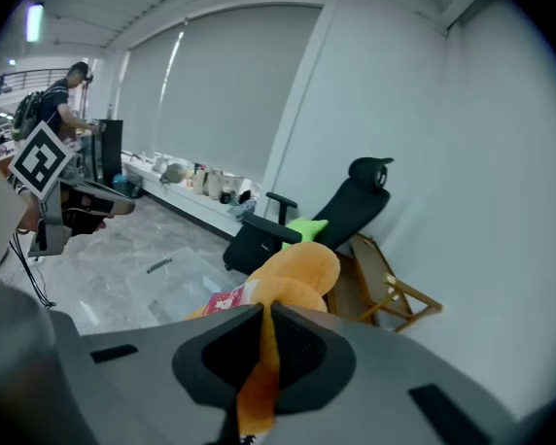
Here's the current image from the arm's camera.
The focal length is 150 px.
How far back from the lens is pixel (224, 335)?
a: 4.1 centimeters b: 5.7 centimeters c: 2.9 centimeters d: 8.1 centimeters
b

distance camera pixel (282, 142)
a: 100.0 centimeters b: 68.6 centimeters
a

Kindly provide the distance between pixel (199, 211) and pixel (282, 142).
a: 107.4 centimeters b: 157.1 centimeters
a

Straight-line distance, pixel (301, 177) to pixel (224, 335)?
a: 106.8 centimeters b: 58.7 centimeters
a

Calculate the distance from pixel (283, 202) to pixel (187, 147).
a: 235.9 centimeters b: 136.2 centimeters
b

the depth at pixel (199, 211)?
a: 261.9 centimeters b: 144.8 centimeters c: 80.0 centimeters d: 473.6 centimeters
b

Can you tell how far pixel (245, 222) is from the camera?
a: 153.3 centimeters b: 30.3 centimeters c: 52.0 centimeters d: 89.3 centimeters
c

